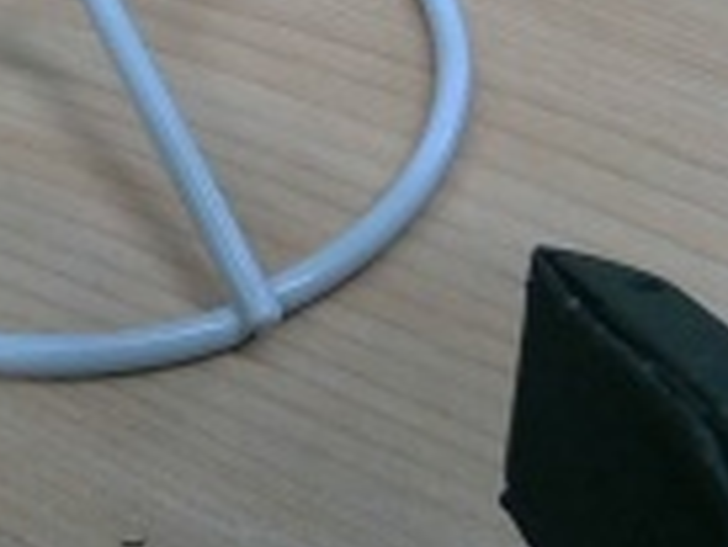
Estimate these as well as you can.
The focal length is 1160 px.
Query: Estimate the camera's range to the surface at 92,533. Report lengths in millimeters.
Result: About 142 mm from the camera.
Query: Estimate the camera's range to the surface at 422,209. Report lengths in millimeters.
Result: About 181 mm from the camera.
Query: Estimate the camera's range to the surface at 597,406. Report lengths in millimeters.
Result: About 93 mm from the camera.
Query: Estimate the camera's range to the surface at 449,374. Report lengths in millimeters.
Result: About 166 mm from the camera.
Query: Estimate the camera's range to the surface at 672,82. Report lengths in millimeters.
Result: About 211 mm from the camera.
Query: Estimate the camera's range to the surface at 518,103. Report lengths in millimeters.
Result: About 202 mm from the camera.
